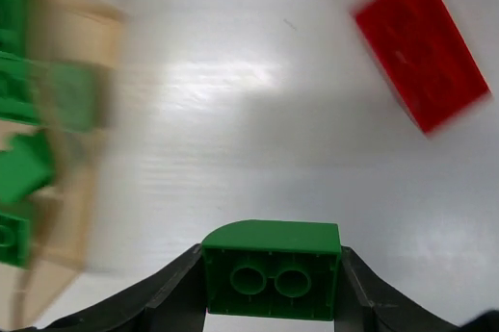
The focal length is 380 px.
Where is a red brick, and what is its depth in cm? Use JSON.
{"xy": [423, 51], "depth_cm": 15.8}
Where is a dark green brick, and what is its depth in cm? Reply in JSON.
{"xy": [271, 268], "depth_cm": 12.9}
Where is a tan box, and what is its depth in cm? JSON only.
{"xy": [72, 185], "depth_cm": 21.3}
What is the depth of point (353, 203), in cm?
20.8
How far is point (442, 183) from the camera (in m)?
0.201
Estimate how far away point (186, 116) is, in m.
0.196
